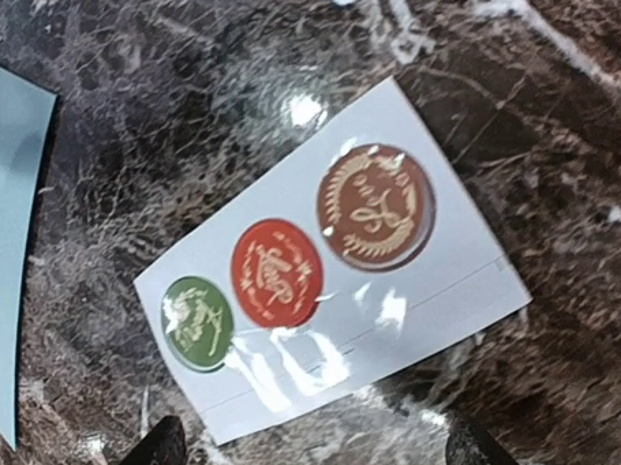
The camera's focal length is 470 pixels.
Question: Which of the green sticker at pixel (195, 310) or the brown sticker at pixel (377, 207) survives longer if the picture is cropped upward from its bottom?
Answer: the brown sticker

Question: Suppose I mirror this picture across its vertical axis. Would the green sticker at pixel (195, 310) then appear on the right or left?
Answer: right

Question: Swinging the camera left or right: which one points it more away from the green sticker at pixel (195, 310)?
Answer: right

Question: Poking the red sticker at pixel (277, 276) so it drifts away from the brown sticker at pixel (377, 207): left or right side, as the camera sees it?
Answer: right

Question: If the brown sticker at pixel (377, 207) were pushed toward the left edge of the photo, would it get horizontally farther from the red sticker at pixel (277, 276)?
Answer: no

